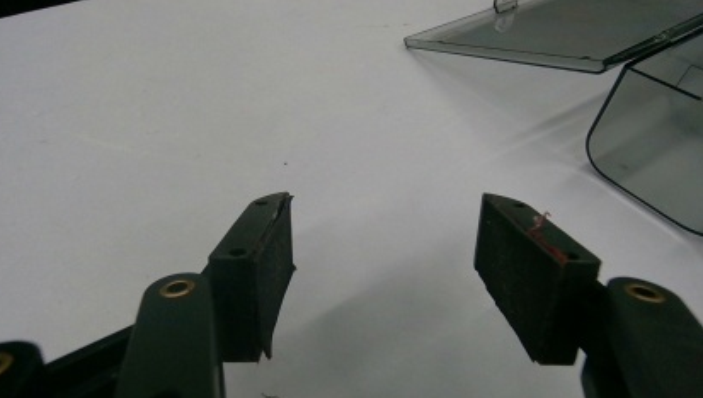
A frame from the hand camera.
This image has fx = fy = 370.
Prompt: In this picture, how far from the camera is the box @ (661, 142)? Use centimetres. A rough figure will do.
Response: 13 cm

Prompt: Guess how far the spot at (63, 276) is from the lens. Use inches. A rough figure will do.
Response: 5 in

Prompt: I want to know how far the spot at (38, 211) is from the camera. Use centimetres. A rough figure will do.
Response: 15 cm

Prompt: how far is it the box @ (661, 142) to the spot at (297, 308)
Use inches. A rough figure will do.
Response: 5 in

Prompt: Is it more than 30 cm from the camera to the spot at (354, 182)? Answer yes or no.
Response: no

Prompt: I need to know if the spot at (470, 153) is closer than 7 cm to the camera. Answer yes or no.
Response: no

